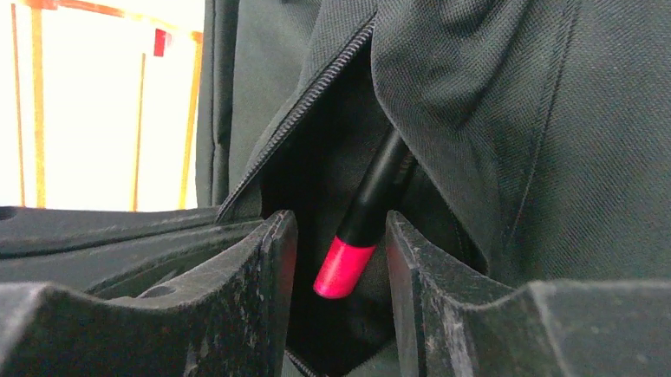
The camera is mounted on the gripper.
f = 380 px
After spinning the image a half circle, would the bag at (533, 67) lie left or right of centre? left
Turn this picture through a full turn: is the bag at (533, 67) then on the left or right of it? right
